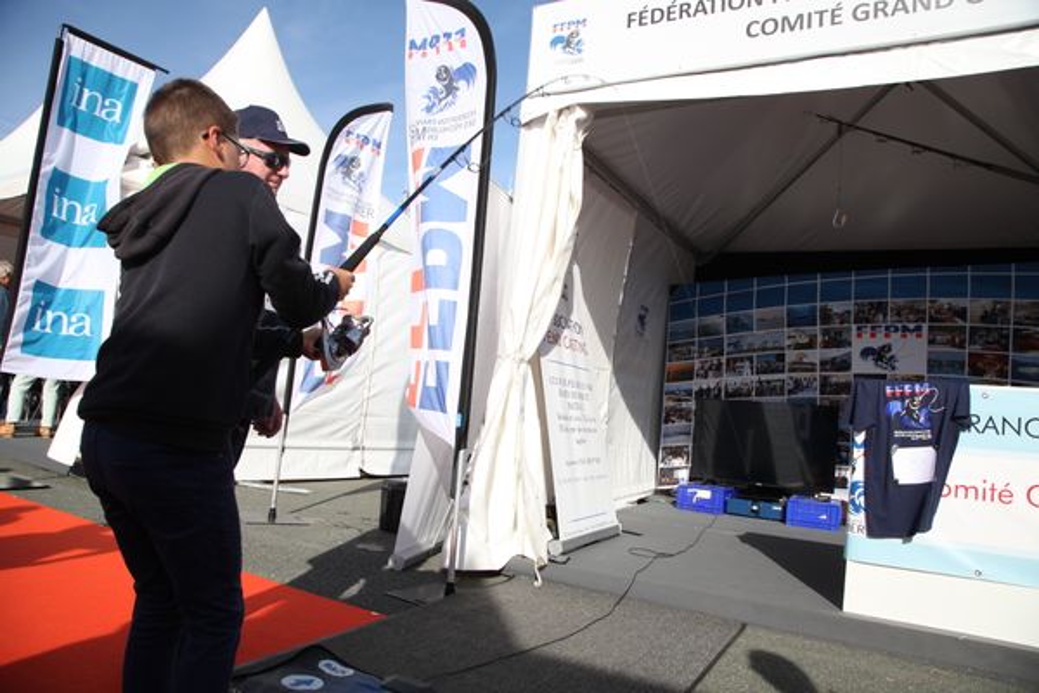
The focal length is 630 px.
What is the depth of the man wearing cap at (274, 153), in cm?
162.4
